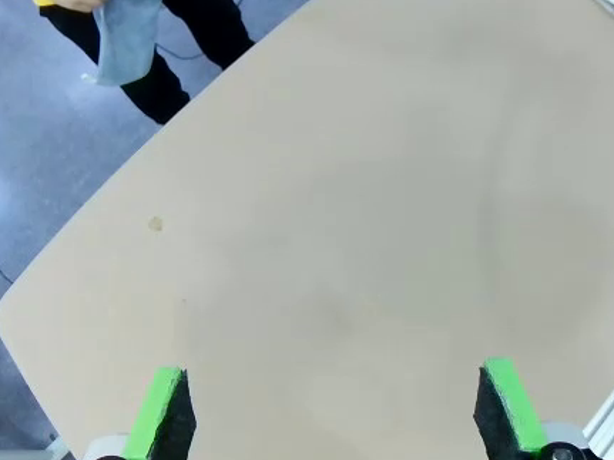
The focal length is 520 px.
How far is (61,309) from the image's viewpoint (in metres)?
0.580

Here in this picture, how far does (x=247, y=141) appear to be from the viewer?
0.613m

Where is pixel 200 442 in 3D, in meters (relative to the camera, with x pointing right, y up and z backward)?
(-0.112, -0.219, -0.498)

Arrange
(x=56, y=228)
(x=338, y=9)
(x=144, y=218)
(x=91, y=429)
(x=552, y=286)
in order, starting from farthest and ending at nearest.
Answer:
(x=56, y=228) → (x=338, y=9) → (x=144, y=218) → (x=91, y=429) → (x=552, y=286)

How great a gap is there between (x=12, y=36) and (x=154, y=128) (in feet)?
3.899

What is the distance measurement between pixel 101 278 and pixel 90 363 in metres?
0.103

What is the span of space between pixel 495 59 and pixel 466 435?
44.3 cm

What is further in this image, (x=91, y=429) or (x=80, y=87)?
(x=80, y=87)

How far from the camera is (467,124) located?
0.568m

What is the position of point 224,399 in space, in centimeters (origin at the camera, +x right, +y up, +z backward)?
(-8.6, -17.4, -51.0)

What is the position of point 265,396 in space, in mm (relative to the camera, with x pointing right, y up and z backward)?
(-43, -168, -504)

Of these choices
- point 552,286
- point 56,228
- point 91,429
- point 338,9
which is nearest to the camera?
point 552,286

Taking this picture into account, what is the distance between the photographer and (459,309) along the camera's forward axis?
49.9 cm

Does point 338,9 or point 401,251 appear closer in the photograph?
point 401,251

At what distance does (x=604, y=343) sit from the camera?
1.497 feet

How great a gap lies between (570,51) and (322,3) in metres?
0.342

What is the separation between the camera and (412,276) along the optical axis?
0.520 m

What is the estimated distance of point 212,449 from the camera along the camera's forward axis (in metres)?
0.493

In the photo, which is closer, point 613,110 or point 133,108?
point 613,110

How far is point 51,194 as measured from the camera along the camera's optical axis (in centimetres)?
175.0

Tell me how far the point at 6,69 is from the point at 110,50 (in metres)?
1.549

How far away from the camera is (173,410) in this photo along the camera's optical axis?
121 mm

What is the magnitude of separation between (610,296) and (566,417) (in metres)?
0.135
